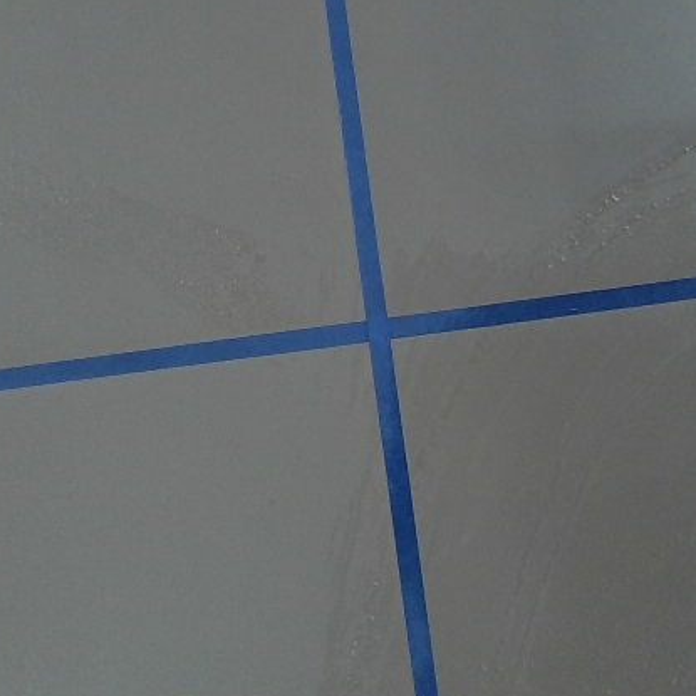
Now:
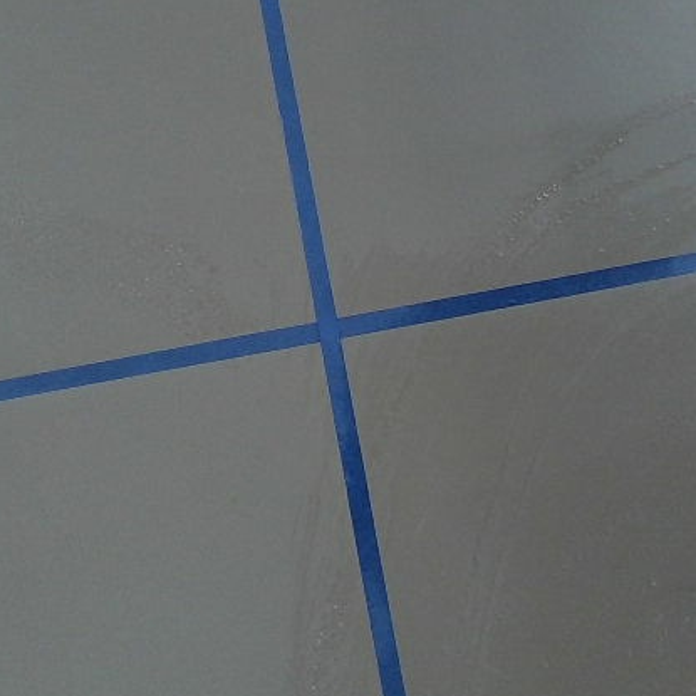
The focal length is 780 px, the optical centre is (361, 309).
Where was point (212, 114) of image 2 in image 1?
[264, 93]
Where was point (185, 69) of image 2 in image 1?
[237, 42]
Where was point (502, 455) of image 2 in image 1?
[553, 470]
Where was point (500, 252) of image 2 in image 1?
[563, 256]
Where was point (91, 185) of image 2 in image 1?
[134, 162]
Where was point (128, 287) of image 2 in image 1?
[169, 273]
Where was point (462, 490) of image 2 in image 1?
[509, 504]
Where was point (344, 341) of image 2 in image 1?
[394, 342]
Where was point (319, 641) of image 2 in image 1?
[354, 651]
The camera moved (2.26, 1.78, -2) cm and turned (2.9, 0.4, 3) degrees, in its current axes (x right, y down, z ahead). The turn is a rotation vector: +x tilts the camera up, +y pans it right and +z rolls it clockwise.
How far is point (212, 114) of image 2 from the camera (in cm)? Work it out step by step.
Match in image 1: (264, 93)
Lens distortion: small
Without the rotation = (264, 93) rotated by (-2.9, -0.4, -3) degrees = (250, 140)
Parallax in x = 250 - 212 = 38 px
Pixels from centre = 250 - 361 = -111 px
Depth = (focal length * move right - pixels from centre * move ahead) / parallax = (780 * 2.26 - (-111) * (-2)) / 38 = (1762.8 - 222) / 38 = 1540.8 / 38 = 40.5 cm
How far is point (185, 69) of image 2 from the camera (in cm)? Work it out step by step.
Match in image 1: (237, 42)
Lens distortion: small
Without the rotation = (237, 42) rotated by (-2.9, -0.4, -3) degrees = (221, 92)
Parallax in x = 221 - 185 = 36 px
Pixels from centre = 221 - 361 = -140 px
Depth = (focal length * move right - pixels from centre * move ahead) / parallax = (780 * 2.26 - (-140) * (-2)) / 36 = (1762.8 - 280) / 36 = 1482.8 / 36 = 41.2 cm
